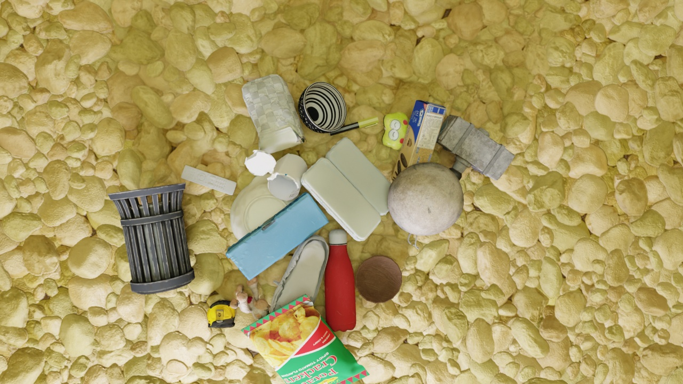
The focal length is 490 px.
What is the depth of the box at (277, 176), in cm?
112.7
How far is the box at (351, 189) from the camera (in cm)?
114.8
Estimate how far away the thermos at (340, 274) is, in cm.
117.2
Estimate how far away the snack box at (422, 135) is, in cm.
115.6
